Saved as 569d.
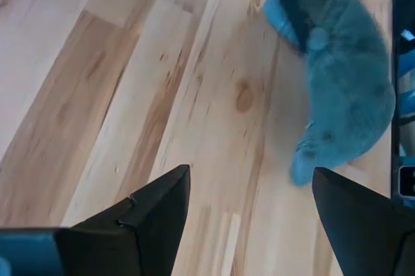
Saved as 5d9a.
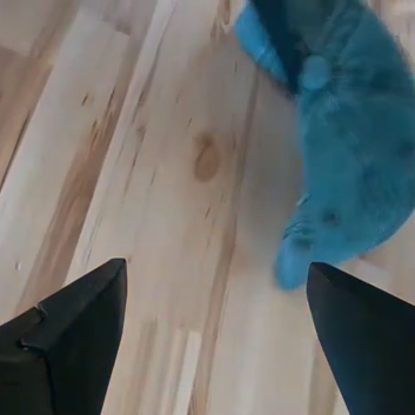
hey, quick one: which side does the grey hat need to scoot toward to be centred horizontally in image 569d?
left
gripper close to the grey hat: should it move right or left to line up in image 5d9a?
right
